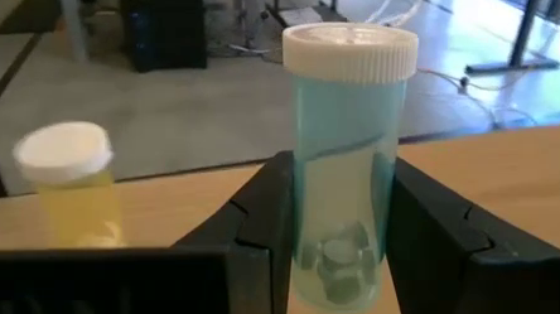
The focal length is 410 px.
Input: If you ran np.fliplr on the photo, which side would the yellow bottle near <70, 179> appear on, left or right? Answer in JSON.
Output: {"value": "right"}
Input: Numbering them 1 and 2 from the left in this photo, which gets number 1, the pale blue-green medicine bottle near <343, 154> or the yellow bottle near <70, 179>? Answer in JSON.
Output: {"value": "the yellow bottle"}
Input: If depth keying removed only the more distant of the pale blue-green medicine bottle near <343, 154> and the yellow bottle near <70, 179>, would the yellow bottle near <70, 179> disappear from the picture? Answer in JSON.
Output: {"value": "yes"}
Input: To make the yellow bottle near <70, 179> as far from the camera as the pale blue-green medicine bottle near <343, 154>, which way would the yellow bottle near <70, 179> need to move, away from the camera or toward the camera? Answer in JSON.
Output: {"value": "toward the camera"}
